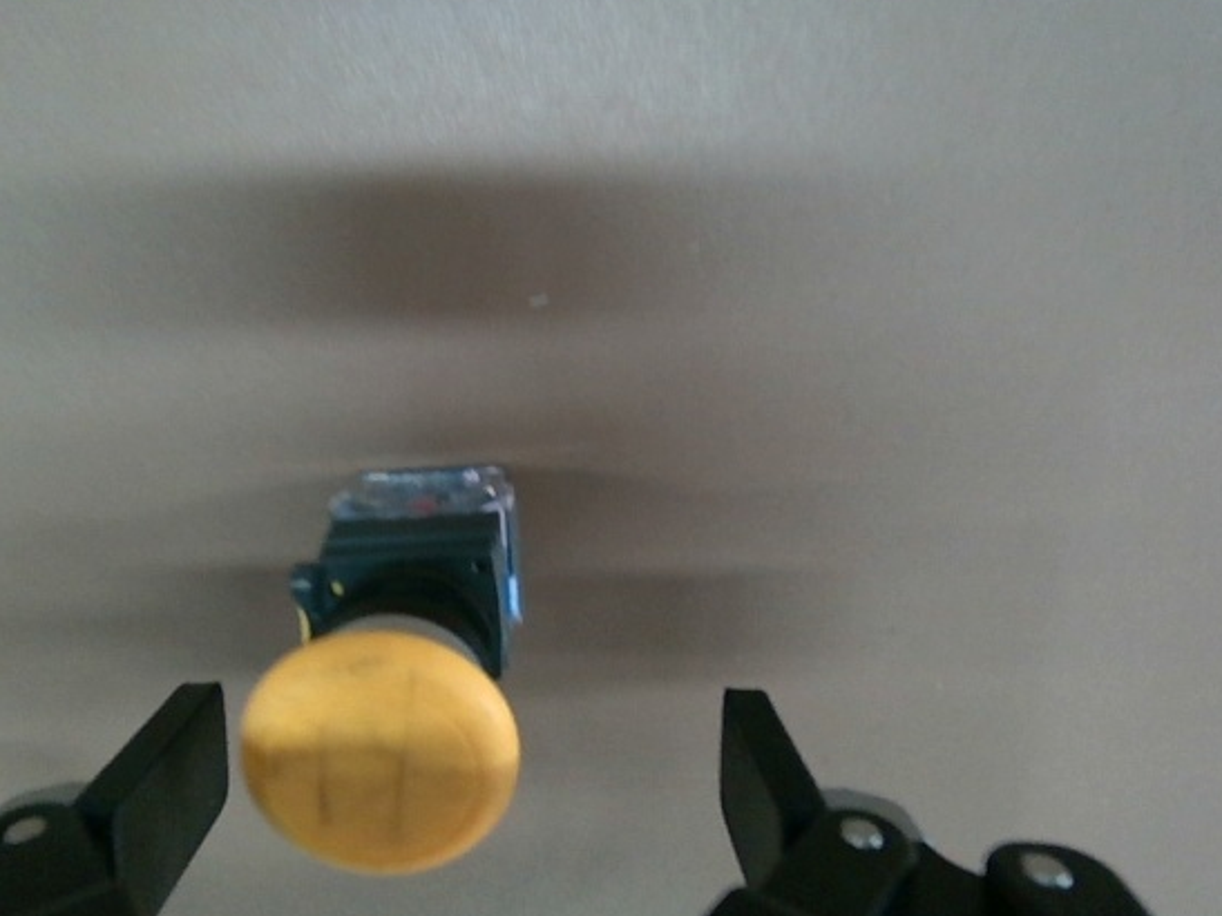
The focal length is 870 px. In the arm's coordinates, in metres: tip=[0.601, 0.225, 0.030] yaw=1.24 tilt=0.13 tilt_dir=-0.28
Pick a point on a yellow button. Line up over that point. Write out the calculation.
Yellow button: pixel (378, 736)
Where the gripper would land: (482, 713)
Error right in the picture: about -0.012 m
Error up in the picture: about 0.026 m (as if seen from straight overhead; perspective puts the point's pixel below the landing spot)
Picture right, in the arm's axes = (cos(yaw), sin(yaw)) = (cos(1.24), sin(1.24)) = (0.325, 0.946)
Picture up, in the arm's axes = (-sin(yaw), cos(yaw)) = (-0.946, 0.325)
Move = error right * picture right + error up * picture up = -0.012 * (0.325, 0.946) + 0.026 * (-0.946, 0.325) = (-0.028, -0.003) m
New position = tip + move = (0.601, 0.225) + (-0.028, -0.003) = (0.573, 0.222) m
Length of the move = sqrt((-0.028)^2 + (-0.003)^2) = 0.028 m
Lined up already (within 0.02 m)? 0.028 >= 0.02, so no
